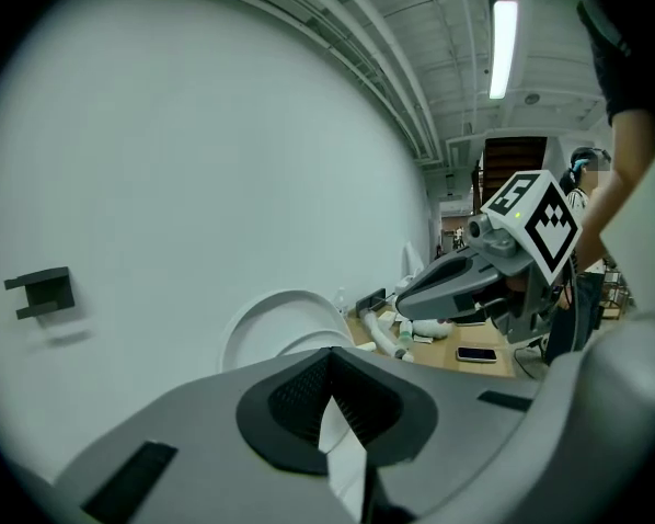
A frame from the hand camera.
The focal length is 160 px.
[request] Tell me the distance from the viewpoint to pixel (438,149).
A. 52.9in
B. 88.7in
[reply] B. 88.7in
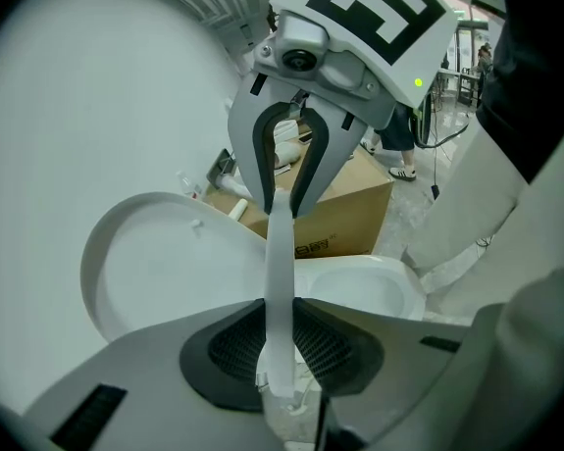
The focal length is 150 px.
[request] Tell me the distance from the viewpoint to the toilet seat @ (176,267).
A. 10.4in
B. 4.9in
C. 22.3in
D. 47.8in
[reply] A. 10.4in
